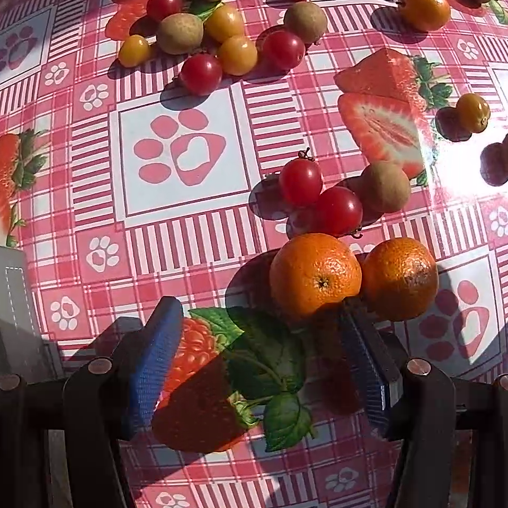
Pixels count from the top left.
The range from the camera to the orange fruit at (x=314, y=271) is 12.5 centimetres.
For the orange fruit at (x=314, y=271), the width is 3.8 centimetres.
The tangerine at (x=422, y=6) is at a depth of 15.8 centimetres.
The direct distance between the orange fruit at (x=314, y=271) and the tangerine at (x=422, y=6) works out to 18.0 centimetres.
